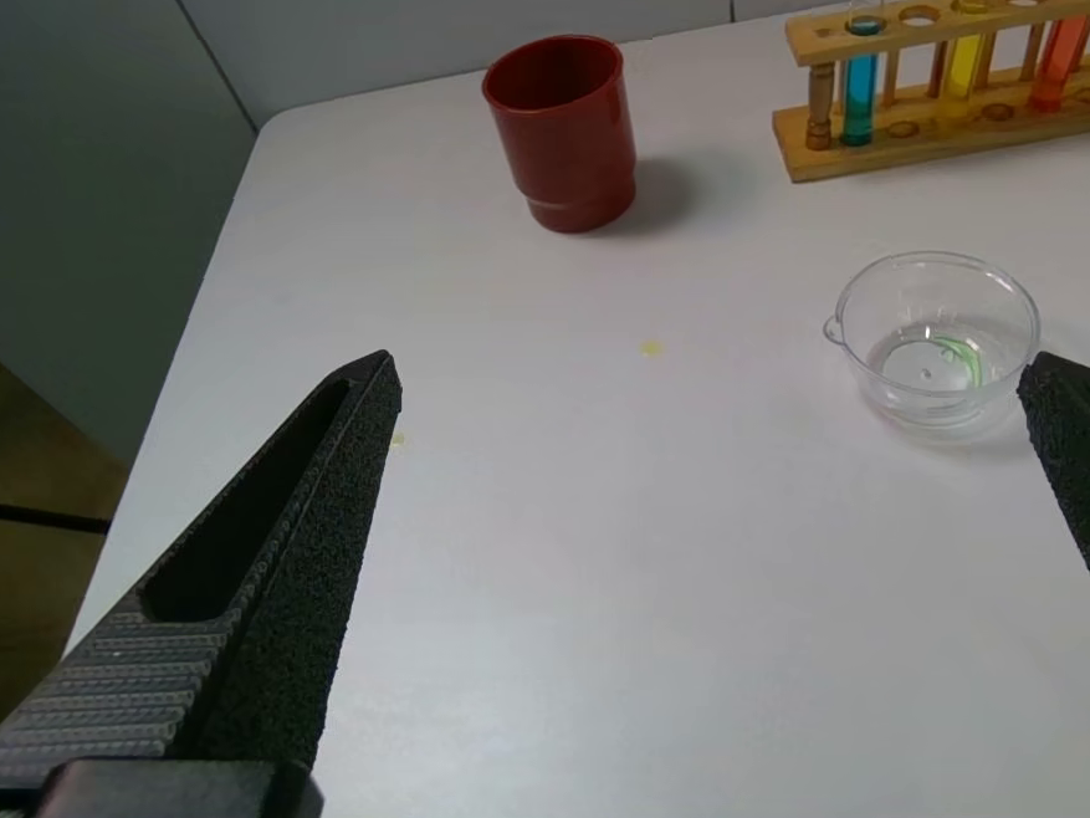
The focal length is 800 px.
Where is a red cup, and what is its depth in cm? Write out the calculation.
Pixel: (556, 82)
Edge pixels: (540, 40), (606, 223)
Size in the image = sqrt((606 - 540)^2 + (223 - 40)^2) = 195 px
Physical size: about 11.5 cm
Distance = focal length * physical size / size in the image = 800 * 11.5 / 195 = 47.2 cm
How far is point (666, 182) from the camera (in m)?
0.518
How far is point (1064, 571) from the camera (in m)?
0.326
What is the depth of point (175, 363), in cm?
47.8
